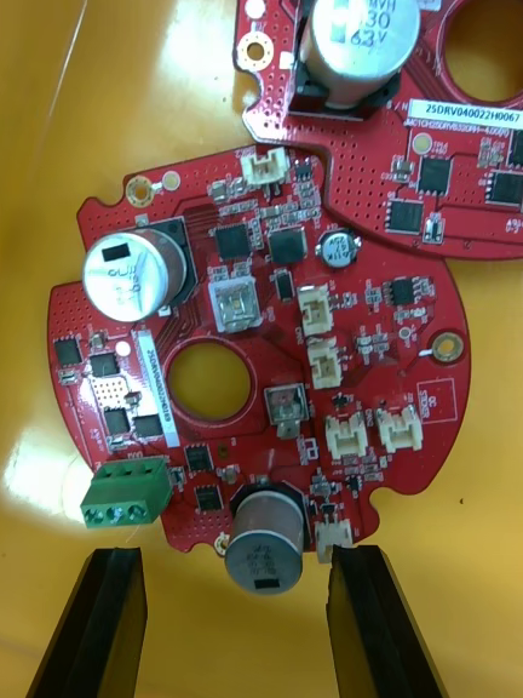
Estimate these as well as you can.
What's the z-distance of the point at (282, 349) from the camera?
10.0cm
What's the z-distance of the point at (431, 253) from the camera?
9.1cm
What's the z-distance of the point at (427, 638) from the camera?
13.6cm
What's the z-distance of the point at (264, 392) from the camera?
10.3cm
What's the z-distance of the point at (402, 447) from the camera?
9.6cm
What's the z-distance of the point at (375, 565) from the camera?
9.4cm
